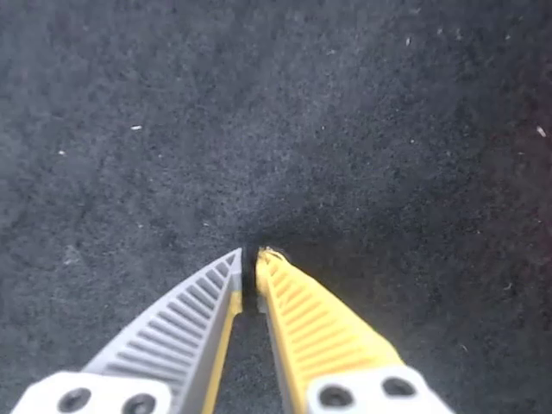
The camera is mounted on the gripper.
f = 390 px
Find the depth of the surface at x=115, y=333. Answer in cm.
I'd say 14.0 cm.

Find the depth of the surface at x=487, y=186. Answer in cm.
I'd say 12.4 cm.

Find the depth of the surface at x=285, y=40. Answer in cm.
I'd say 11.0 cm.

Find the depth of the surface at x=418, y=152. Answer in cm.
I'd say 12.0 cm.

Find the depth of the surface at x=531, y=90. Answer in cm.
I'd say 11.4 cm.

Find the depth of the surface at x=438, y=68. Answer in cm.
I'd say 11.3 cm.

